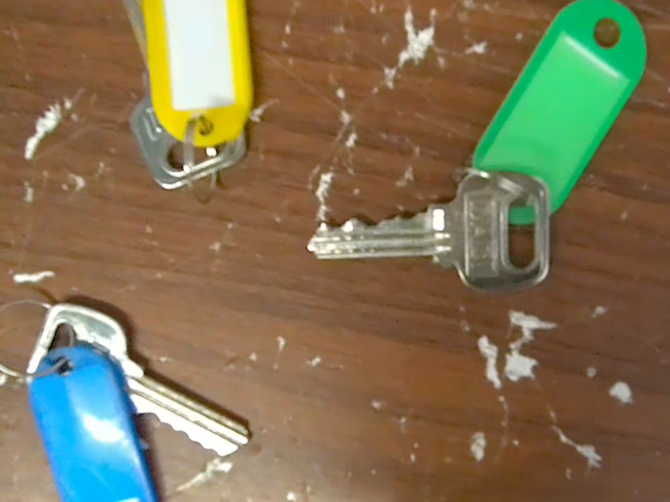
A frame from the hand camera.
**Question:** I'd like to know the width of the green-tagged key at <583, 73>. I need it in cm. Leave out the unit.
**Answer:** 2.3

